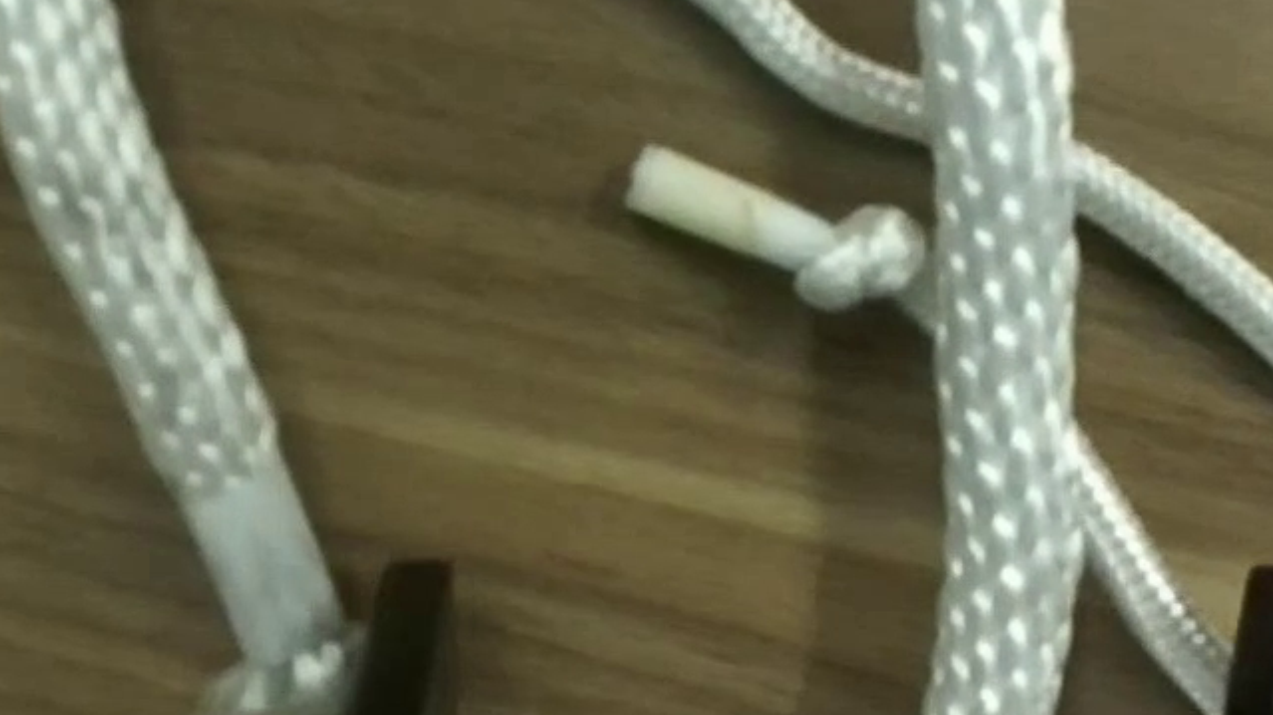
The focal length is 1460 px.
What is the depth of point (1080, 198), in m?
0.15
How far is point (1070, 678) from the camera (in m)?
0.17
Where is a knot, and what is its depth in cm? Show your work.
Pixel: (873, 257)
Edge pixels: (831, 309), (905, 213)
Size in pixels = sqrt((905 - 831)^2 + (309 - 213)^2) = 121 px
True size: about 1.2 cm
Distance = focal length * true size / size in pixels = 1460 * 1.2 / 121 = 14.5 cm
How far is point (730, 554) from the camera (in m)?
0.16
